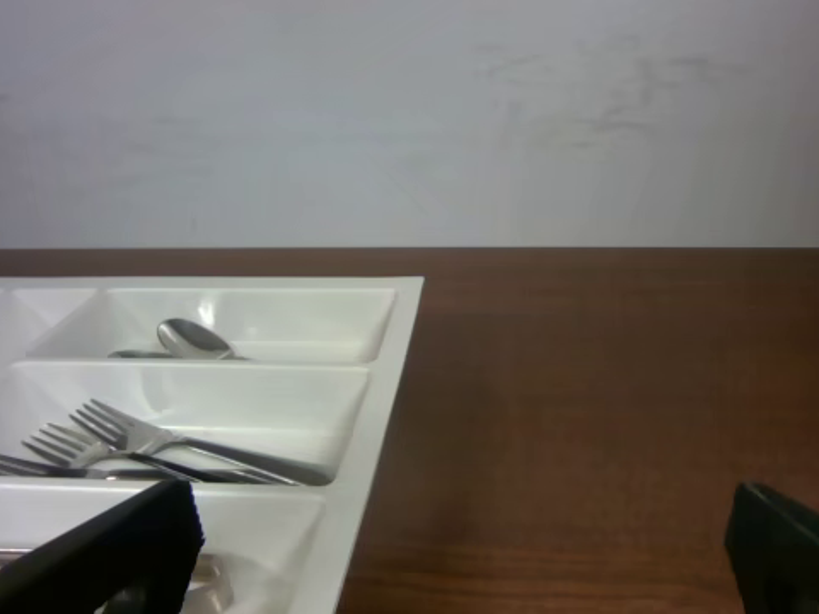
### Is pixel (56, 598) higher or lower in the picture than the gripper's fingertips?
lower

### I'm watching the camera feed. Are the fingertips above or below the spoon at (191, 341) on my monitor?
below

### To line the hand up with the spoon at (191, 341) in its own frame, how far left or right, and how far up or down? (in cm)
21.3 cm left, 13.8 cm down

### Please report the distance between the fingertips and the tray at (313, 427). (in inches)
10.9 in

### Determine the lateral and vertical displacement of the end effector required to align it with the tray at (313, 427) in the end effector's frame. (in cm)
9.4 cm left, 14.6 cm down

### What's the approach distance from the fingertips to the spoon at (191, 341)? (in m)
0.313 m

